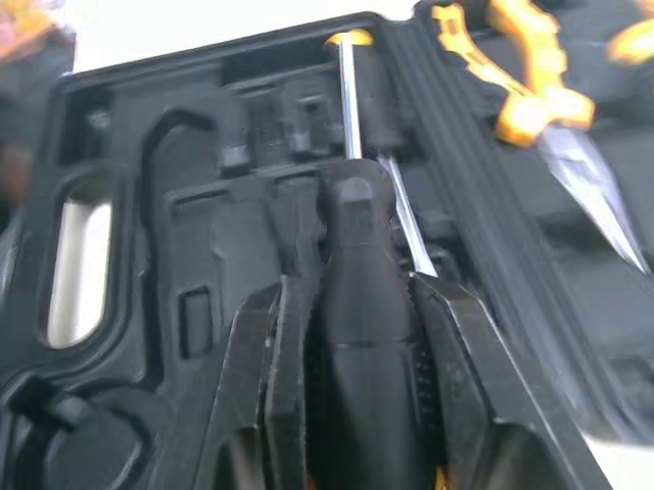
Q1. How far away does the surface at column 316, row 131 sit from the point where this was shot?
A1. 19.3 cm

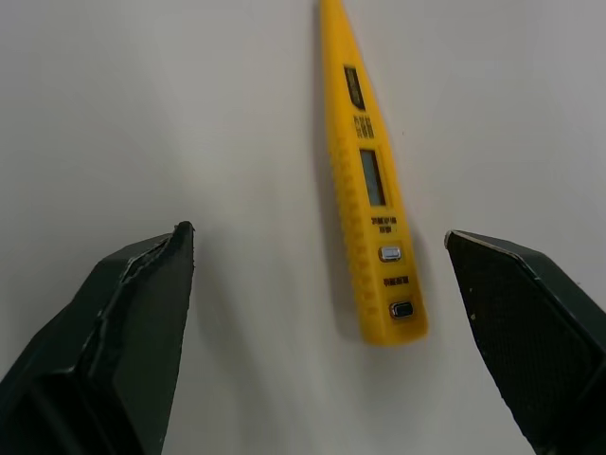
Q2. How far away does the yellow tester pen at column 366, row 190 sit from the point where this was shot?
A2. 10.2 cm

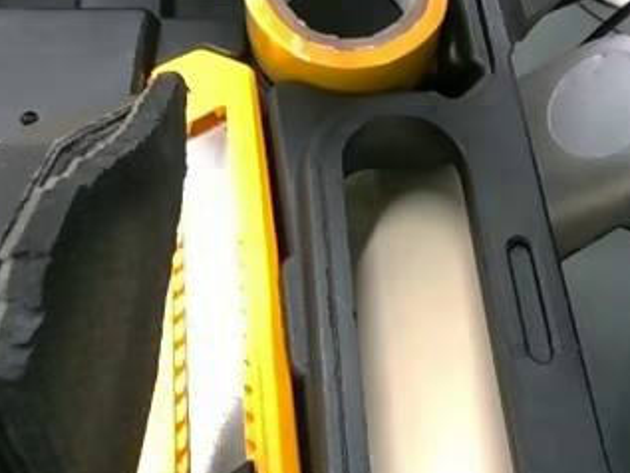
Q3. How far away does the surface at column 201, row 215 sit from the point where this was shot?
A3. 16.9 cm

